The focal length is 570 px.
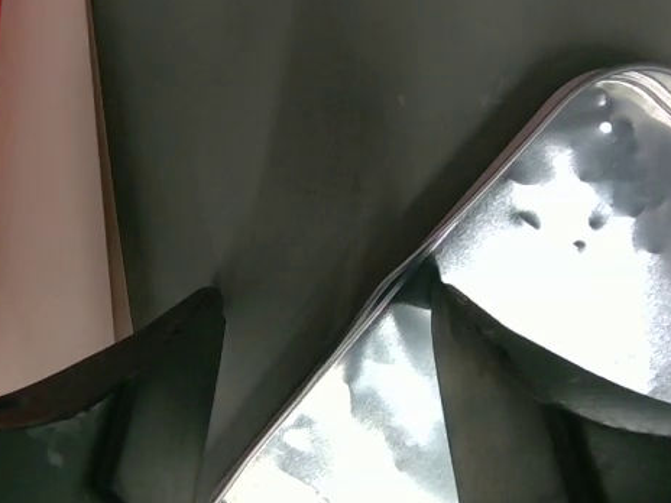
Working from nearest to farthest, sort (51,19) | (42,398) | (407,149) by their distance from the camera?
(42,398), (51,19), (407,149)

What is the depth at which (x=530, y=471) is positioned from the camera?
7.8cm

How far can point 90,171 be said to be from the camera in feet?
0.41

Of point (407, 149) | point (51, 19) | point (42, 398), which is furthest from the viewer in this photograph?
point (407, 149)

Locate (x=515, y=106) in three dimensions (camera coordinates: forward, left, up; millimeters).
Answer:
(133, -42, 34)

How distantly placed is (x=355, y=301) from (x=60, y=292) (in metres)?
0.07

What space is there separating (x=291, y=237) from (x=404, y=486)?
86 millimetres

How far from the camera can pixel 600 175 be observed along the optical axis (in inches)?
5.50

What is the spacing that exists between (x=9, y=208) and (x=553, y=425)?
0.390 ft

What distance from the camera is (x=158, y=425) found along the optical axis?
0.311 feet

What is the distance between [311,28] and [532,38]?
0.165 feet

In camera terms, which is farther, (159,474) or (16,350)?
(16,350)

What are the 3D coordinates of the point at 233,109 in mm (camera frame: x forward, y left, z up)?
(130, 24, 33)

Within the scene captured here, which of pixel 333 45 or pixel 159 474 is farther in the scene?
pixel 333 45

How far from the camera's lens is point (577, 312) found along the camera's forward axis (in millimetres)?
154

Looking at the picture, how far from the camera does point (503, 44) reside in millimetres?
127

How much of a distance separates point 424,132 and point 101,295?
86 millimetres

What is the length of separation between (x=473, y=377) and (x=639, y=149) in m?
0.07

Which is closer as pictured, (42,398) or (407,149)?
(42,398)

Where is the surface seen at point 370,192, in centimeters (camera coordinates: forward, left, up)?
(13.9, -0.9, 1.5)

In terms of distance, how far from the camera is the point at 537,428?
0.07 meters

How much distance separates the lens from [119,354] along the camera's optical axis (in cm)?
9.8

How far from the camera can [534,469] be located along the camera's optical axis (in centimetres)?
7.6
